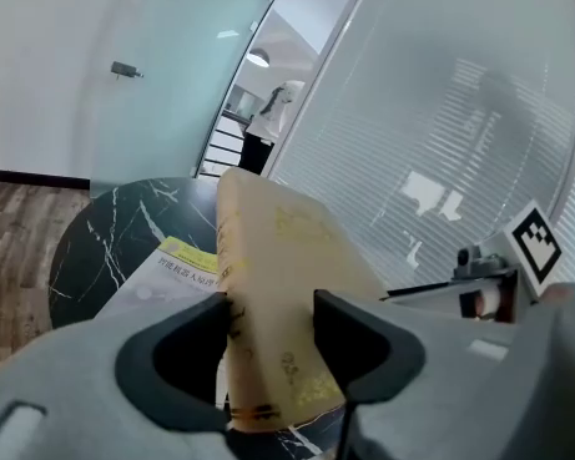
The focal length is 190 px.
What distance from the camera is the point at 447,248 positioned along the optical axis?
20.80 inches

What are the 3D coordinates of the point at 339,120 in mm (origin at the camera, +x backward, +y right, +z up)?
(-720, 234, 469)

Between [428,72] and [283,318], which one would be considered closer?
[283,318]

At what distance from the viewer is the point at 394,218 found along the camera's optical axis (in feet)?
2.071

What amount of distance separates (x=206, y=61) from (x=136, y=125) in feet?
2.353

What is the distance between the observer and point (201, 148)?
149.5 cm

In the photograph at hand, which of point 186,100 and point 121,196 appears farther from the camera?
point 186,100

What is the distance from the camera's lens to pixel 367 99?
2.076 ft

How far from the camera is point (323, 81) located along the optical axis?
2.422 feet

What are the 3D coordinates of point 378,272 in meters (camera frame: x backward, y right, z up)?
(-0.678, 0.339, -0.164)

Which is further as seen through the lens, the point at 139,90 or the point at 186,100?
the point at 186,100

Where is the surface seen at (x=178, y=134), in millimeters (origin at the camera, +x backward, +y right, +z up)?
(-1265, -884, 767)

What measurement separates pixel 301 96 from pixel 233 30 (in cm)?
98.7

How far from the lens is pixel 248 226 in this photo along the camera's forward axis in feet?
0.419

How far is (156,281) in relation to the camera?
254 millimetres

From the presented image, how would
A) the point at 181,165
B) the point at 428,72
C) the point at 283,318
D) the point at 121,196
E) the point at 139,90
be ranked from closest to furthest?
the point at 283,318, the point at 121,196, the point at 428,72, the point at 139,90, the point at 181,165

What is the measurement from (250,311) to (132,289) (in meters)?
0.239

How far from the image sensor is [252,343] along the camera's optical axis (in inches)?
3.52

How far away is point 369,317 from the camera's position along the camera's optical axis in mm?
72

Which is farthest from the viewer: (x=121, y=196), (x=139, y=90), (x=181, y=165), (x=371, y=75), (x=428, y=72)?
(x=181, y=165)

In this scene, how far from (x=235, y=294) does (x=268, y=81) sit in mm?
3215

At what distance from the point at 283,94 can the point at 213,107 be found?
0.651 meters

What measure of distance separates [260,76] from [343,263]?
3.317m
